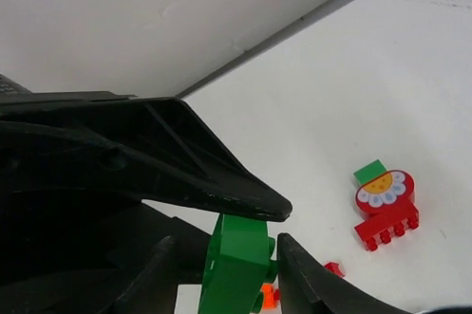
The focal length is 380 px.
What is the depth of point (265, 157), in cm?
52.3
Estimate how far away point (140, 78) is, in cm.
69.8
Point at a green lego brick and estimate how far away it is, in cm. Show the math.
Pixel: (373, 170)
Edges: (356, 179), (383, 165)
Apparent size = sqrt((383 - 356)^2 + (179 - 165)^2) = 30 px
Real size: about 3.3 cm
Distance = focal length * real size / apparent size = 380 * 3.3 / 30 = 41.8 cm
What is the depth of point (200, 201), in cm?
15.0
